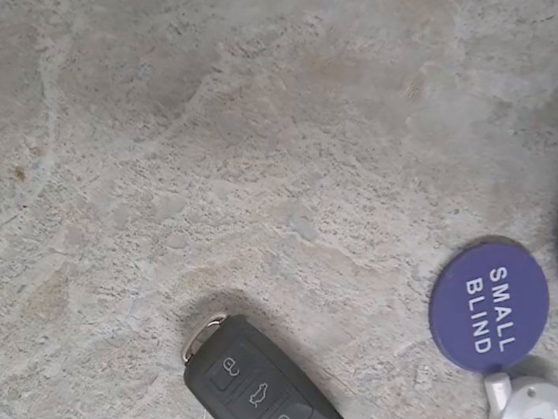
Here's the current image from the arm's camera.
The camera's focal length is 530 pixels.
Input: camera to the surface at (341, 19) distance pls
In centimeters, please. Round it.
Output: 19
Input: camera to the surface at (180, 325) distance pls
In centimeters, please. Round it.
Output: 19
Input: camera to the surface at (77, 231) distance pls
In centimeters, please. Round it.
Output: 18
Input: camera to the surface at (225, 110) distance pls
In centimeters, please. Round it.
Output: 19
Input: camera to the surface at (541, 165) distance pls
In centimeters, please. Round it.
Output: 21
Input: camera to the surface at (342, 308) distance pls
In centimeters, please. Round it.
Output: 20
